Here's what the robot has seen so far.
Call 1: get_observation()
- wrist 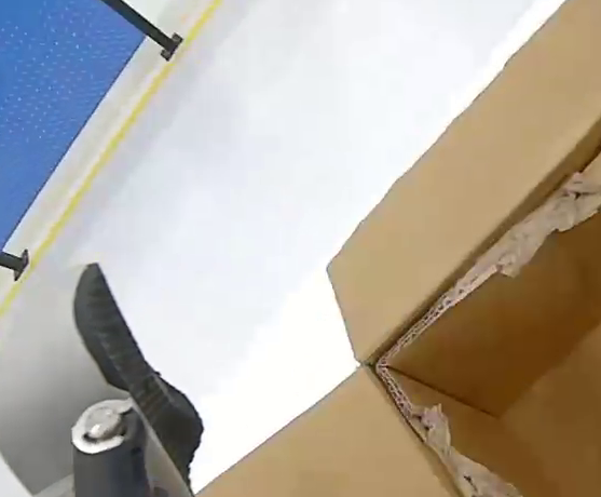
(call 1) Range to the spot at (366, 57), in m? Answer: 1.66 m
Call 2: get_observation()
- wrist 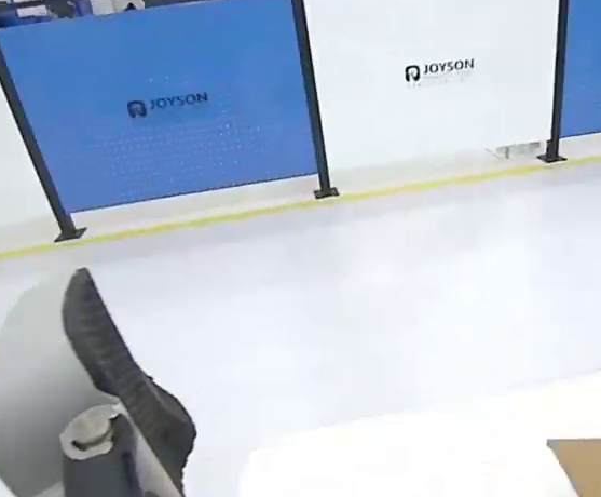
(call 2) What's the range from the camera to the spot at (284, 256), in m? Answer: 2.33 m
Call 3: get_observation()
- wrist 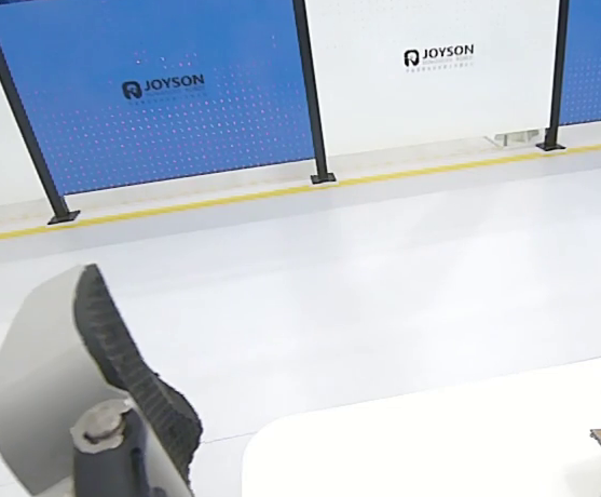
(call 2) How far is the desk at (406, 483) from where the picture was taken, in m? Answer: 0.45 m
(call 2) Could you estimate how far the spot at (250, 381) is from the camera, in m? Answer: 1.63 m
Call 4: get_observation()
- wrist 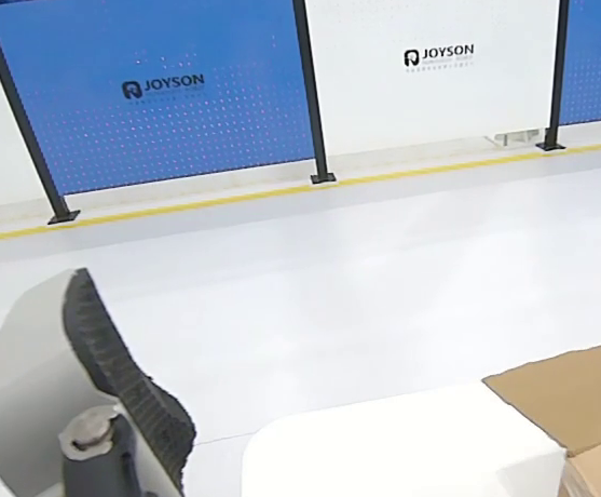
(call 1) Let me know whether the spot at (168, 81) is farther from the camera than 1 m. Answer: Yes
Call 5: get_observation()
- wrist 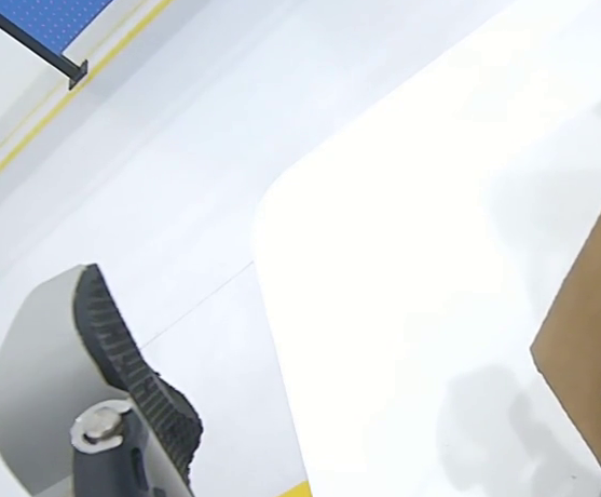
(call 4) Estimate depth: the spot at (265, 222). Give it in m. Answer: 2.60 m
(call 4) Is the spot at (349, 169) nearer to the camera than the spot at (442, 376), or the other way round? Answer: The spot at (442, 376)
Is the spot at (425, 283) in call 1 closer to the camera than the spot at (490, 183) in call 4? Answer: Yes
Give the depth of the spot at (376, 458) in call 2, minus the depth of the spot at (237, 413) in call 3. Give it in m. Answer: -0.98 m
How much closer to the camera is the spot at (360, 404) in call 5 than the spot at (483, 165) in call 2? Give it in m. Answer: 2.43 m
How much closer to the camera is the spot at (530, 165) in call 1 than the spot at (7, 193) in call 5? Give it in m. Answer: 2.46 m
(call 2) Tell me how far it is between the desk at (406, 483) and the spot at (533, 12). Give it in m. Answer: 2.85 m
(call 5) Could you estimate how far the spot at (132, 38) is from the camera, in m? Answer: 2.58 m
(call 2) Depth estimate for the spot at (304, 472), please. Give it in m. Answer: 0.48 m
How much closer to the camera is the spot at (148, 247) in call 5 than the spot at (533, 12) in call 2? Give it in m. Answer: 0.81 m
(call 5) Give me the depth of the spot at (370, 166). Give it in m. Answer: 0.66 m
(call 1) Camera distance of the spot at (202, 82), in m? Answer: 2.31 m
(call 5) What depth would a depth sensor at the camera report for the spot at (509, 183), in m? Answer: 0.53 m
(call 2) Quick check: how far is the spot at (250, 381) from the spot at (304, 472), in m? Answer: 1.18 m
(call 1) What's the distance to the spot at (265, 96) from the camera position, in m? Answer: 1.96 m
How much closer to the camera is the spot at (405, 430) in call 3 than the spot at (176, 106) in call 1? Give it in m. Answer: 1.91 m
